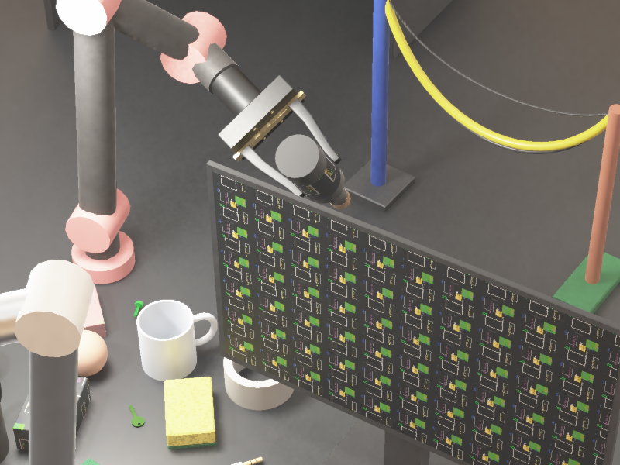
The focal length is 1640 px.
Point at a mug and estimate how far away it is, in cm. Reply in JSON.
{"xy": [170, 339], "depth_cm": 230.6}
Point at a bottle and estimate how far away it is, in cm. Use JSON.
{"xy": [311, 171], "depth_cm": 215.9}
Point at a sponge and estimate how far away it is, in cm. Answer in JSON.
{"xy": [189, 413], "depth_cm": 227.7}
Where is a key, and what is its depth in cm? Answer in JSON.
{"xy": [136, 418], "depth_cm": 230.9}
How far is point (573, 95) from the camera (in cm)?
283.1
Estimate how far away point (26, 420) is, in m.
2.25
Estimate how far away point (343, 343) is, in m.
2.07
